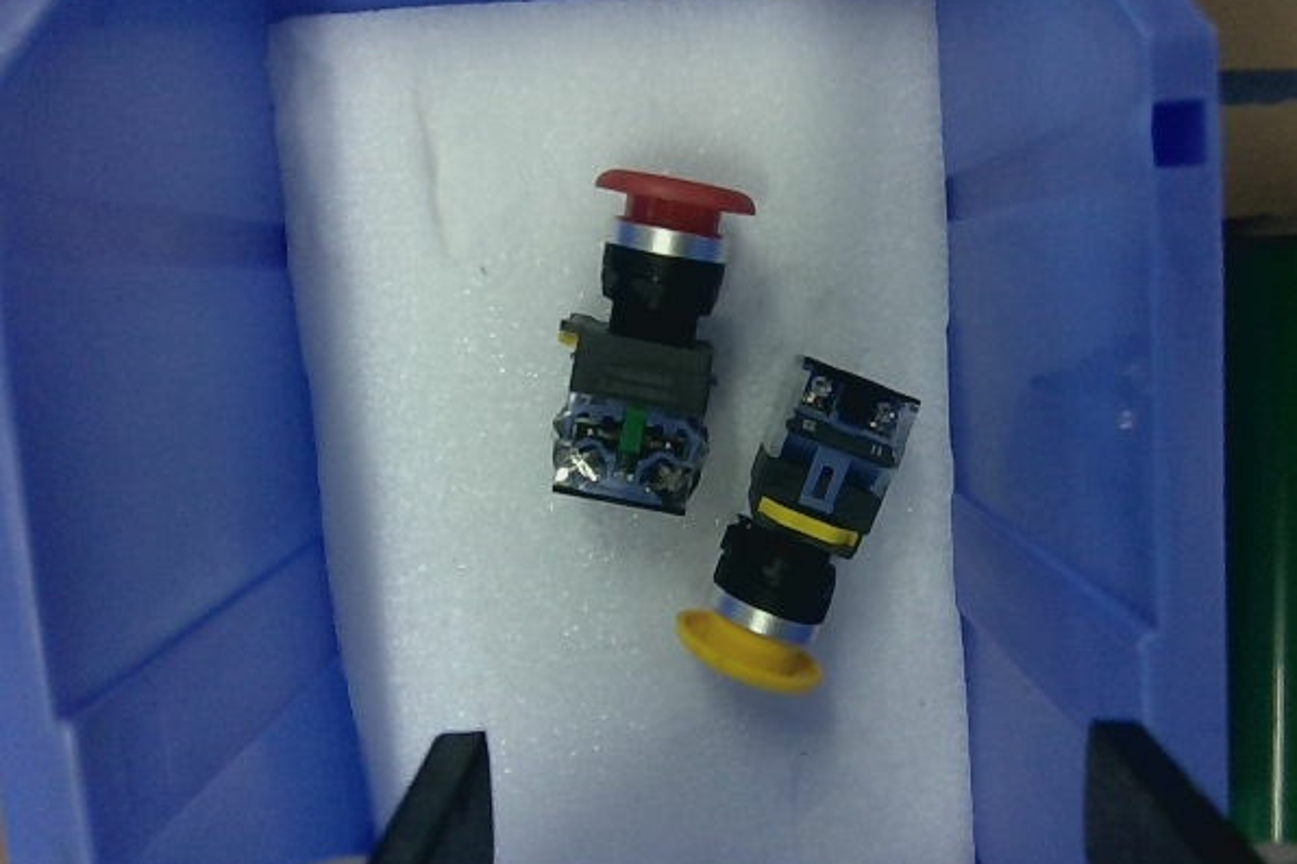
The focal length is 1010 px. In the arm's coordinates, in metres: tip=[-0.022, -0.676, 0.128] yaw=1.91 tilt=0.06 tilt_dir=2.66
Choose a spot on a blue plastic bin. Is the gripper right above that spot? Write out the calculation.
Blue plastic bin: at (151, 412)
Going straight down, the gripper lands at: (740, 608)
Error right in the picture ~ -0.117 m
Error up in the picture ~ 0.054 m
Picture right, in the arm's axes = (cos(yaw), sin(yaw)) = (cos(1.91), sin(1.91)) = (-0.333, 0.943)
Picture up, in the arm's axes = (-sin(yaw), cos(yaw)) = (-0.943, -0.333)
Move = error right * picture right + error up * picture up = -0.117 * (-0.333, 0.943) + 0.054 * (-0.943, -0.333) = (-0.012, -0.128) m
Goal = tip + move = (-0.022, -0.676) + (-0.012, -0.128) = (-0.034, -0.804) m
Length of the move = sqrt((-0.012)**2 + (-0.128)**2) = 0.129 m
Lined up (within 0.02 m)? 0.129 >= 0.02, so no
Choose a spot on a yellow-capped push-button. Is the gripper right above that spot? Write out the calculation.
Yellow-capped push-button: at (799, 523)
Going straight down, the gripper lands at: (740, 608)
Error right in the picture ~ 0.014 m
Error up in the picture ~ 0.022 m
Picture right, in the arm's axes = (cos(yaw), sin(yaw)) = (cos(1.91), sin(1.91)) = (-0.333, 0.943)
Picture up, in the arm's axes = (-sin(yaw), cos(yaw)) = (-0.943, -0.333)
Move = error right * picture right + error up * picture up = 0.014 * (-0.333, 0.943) + 0.022 * (-0.943, -0.333) = (-0.025, 0.006) m
Goal = tip + move = (-0.022, -0.676) + (-0.025, 0.006) = (-0.047, -0.670) m
Length of the move = sqrt((-0.025)**2 + 0.006**2) = 0.026 m
Lined up (within 0.02 m)? 0.026 >= 0.02, so no
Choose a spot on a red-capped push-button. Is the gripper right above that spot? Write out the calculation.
Red-capped push-button: at (643, 358)
Going straight down, the gripper lands at: (740, 608)
Error right in the picture ~ -0.022 m
Error up in the picture ~ 0.061 m
Picture right, in the arm's axes = (cos(yaw), sin(yaw)) = (cos(1.91), sin(1.91)) = (-0.333, 0.943)
Picture up, in the arm's axes = (-sin(yaw), cos(yaw)) = (-0.943, -0.333)
Move = error right * picture right + error up * picture up = -0.022 * (-0.333, 0.943) + 0.061 * (-0.943, -0.333) = (-0.050, -0.041) m
Goal = tip + move = (-0.022, -0.676) + (-0.050, -0.041) = (-0.072, -0.717) m
Length of the move = sqrt((-0.050)**2 + (-0.041)**2) = 0.065 m
Lined up (within 0.02 m)? 0.065 >= 0.02, so no
